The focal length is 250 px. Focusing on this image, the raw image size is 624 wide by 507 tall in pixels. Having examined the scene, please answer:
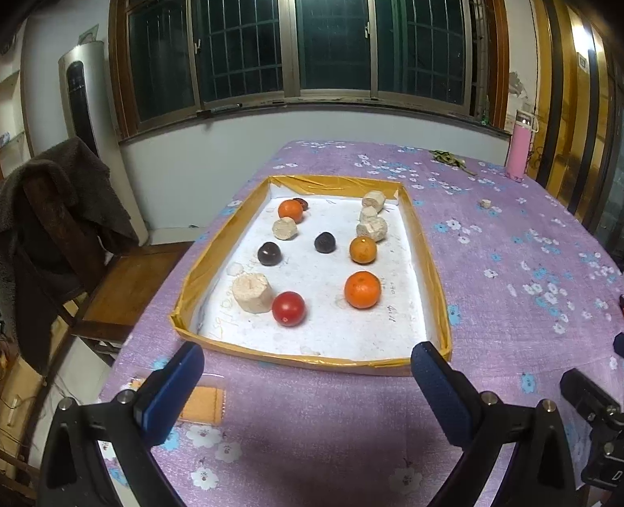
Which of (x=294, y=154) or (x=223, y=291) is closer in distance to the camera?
(x=223, y=291)

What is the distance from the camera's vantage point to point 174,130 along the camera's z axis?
133.4 cm

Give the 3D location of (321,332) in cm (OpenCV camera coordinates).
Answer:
(0.9, 6.8, 20.8)

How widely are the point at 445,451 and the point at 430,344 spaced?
0.358 feet

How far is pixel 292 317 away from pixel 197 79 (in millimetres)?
1708

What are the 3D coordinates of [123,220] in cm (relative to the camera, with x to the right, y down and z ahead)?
(-71.2, -13.8, 75.1)

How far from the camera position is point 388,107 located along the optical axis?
1.169m

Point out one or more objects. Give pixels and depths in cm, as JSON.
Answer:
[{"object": "tray", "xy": [310, 358], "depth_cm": 15.0}, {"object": "tomato", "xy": [289, 308], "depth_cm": 20.2}, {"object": "pale chunk", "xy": [251, 293], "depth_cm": 21.3}]

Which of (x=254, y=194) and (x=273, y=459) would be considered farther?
(x=254, y=194)

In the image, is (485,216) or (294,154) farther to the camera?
(294,154)

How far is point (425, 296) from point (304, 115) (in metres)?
1.332

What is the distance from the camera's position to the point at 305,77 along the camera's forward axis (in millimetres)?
1230

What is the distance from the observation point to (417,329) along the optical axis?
20.6 centimetres

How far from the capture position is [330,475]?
0.112 meters

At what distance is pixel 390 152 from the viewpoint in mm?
668

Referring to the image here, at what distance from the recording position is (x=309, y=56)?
3.746ft

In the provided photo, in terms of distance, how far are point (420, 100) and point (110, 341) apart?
1796 mm

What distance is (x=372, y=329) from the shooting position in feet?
0.683
